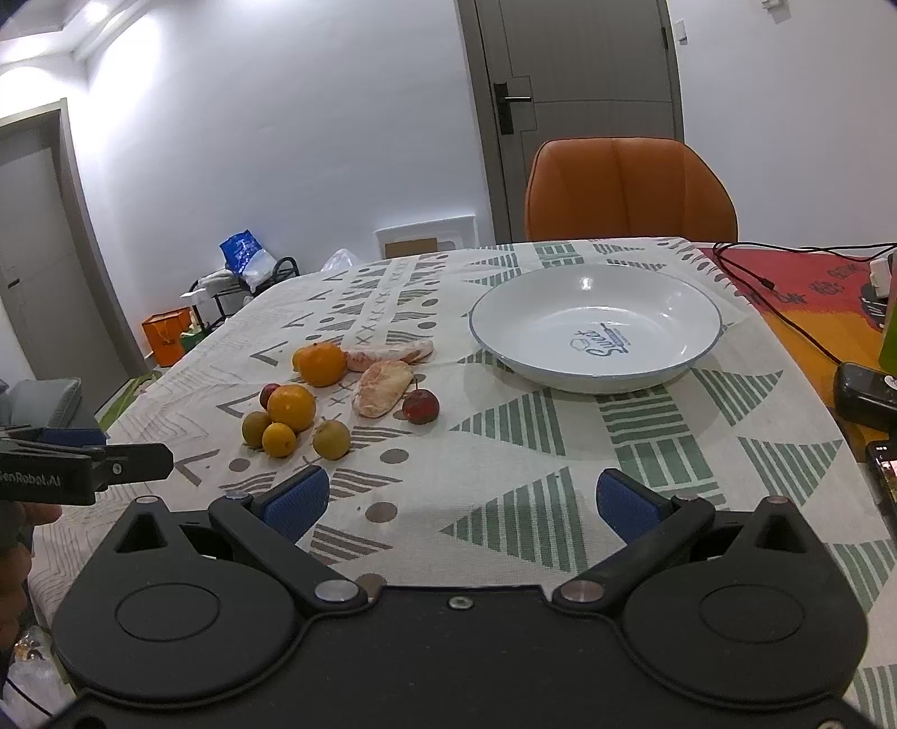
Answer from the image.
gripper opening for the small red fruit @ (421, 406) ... 26 mm
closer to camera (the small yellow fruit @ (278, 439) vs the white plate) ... the small yellow fruit
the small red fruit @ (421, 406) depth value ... 289 mm
